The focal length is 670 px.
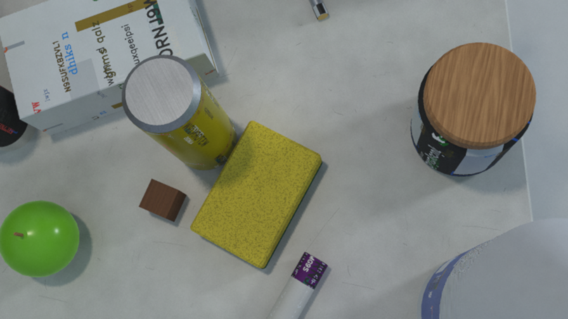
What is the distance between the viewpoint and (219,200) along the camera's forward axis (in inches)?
20.60

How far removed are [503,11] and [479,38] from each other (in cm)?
3.1

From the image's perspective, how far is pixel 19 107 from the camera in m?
0.526

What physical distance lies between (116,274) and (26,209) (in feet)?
0.290

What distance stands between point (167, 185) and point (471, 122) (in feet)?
0.780

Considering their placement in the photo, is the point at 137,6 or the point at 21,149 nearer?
the point at 137,6

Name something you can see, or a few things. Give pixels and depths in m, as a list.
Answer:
- cube (162, 200): 0.528 m
- jar (472, 109): 0.438 m
- sponge (257, 194): 0.521 m
- can (179, 111): 0.425 m

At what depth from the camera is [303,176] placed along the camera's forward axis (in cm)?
52.0

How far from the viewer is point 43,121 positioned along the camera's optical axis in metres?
0.543

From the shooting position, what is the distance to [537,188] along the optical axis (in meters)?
1.394

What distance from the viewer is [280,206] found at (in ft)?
1.695

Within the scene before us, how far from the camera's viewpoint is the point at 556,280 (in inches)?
9.64

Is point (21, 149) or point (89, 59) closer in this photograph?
point (89, 59)

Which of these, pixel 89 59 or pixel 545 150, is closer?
pixel 89 59

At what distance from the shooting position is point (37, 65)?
0.532 metres

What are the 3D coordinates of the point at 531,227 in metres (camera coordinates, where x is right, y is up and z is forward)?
(0.106, -0.029, 0.286)

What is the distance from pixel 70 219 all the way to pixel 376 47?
28.4 centimetres

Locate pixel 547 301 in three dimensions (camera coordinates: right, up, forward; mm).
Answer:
(95, -51, 242)
